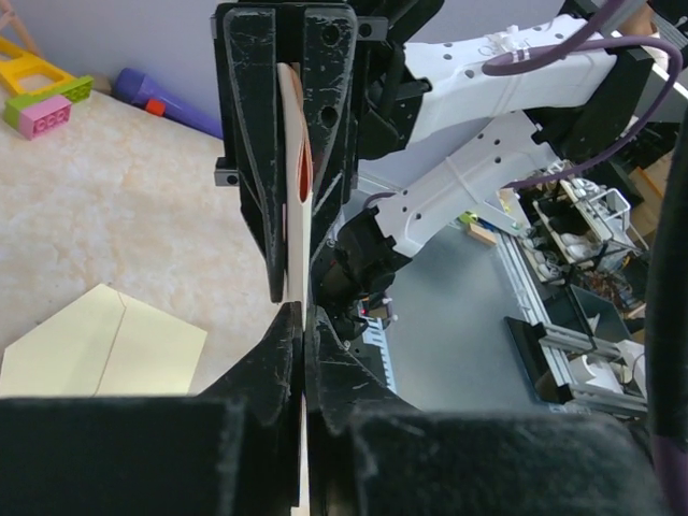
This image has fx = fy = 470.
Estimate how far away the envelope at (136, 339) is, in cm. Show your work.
Physical size ≈ 18.3 cm
Endpoints: (17, 341), (205, 338)
Size in pixels = √((205 − 17)² + (341 − 338)²) = 188 px
Depth = focal length × physical size / size in pixels = 470 × 18.3 / 188 = 45.8 cm
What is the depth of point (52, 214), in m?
0.517
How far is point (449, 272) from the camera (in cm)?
87.3
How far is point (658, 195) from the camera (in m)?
3.699
